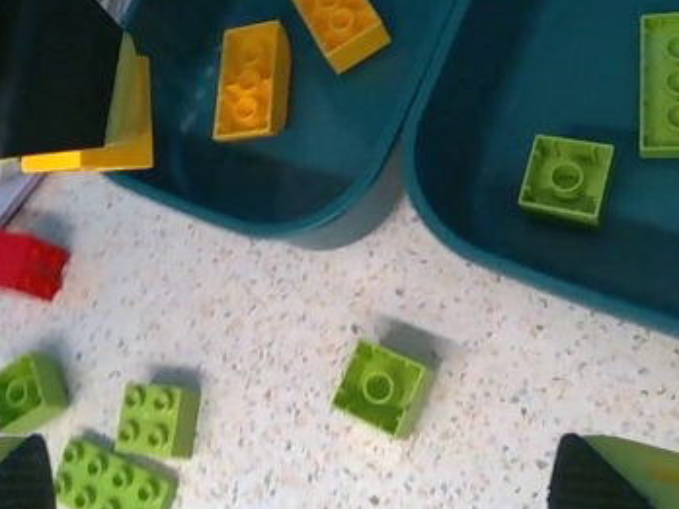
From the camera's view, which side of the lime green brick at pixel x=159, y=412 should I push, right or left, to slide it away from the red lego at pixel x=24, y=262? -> Left
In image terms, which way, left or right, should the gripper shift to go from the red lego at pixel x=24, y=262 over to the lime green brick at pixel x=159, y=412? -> Right
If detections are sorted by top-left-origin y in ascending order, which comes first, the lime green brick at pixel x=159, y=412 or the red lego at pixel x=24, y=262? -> The red lego
